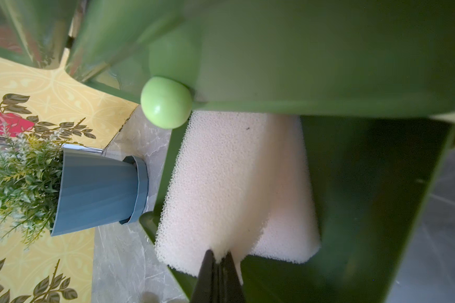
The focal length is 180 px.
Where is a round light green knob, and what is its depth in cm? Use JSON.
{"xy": [166, 96], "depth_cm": 7.3}
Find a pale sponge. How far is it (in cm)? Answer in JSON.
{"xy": [239, 155], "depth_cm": 9.6}
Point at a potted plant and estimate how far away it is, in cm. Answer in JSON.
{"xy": [47, 170], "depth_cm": 26.9}
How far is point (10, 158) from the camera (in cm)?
24.9
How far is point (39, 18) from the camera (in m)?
0.060
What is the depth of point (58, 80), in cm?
37.2
